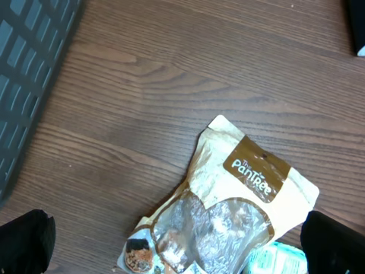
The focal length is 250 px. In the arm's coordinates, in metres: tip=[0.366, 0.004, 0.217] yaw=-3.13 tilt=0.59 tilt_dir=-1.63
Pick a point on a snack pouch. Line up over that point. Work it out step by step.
Snack pouch: at (229, 206)
Spot straight below the gripper: (160, 186)
Error right in the picture: about 0.080 m
Error up in the picture: about -0.020 m
Picture right, in the arm's axes = (cos(yaw), sin(yaw)) = (cos(-3.13), sin(-3.13)) = (-1.000, -0.012)
Picture up, in the arm's axes = (-sin(yaw), cos(yaw)) = (0.012, -1.000)
Move = error right * picture right + error up * picture up = 0.080 * (-1.000, -0.012) + (-0.020) * (0.012, -1.000) = (-0.080, 0.019) m
Goal = tip + move = (0.366, 0.004) + (-0.080, 0.019) = (0.286, 0.023) m
Length of the move = sqrt((-0.080)^2 + 0.019^2) = 0.082 m
Lined up already (within 0.02 m)? 0.082 >= 0.02, so no
